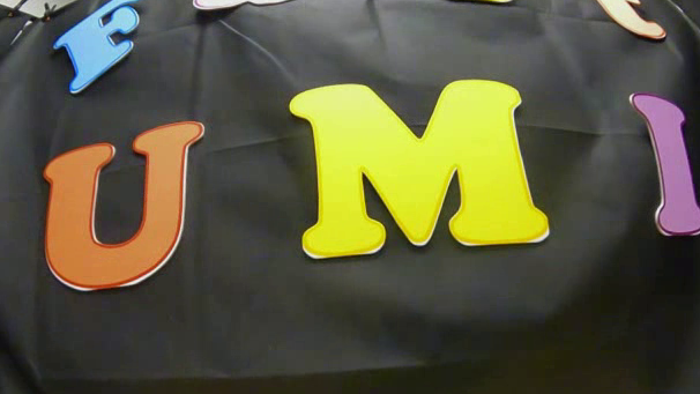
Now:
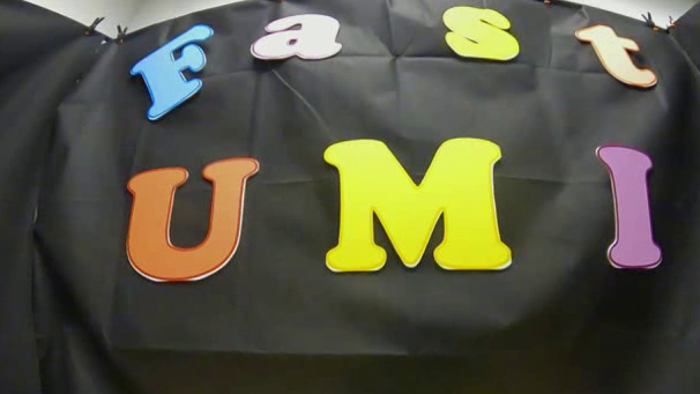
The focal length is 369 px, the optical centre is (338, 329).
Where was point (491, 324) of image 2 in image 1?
[529, 315]
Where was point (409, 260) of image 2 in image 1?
[417, 236]
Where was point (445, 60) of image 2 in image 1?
[432, 0]
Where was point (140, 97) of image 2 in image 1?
[62, 71]
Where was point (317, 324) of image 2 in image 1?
[298, 331]
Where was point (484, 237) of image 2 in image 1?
[513, 200]
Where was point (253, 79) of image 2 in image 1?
[196, 32]
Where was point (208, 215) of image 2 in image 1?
[142, 198]
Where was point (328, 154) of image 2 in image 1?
[295, 104]
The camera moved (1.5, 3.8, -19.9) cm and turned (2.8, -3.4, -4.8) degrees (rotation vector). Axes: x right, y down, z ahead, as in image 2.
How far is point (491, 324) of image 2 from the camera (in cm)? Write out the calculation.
Match in image 1: (529, 315)
Lens distortion: too large to triangulate
Estimated depth ≈ 68.3 cm
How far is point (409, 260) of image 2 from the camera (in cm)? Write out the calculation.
Match in image 1: (417, 236)
Lens distortion: too large to triangulate
Estimated depth ≈ 70.1 cm
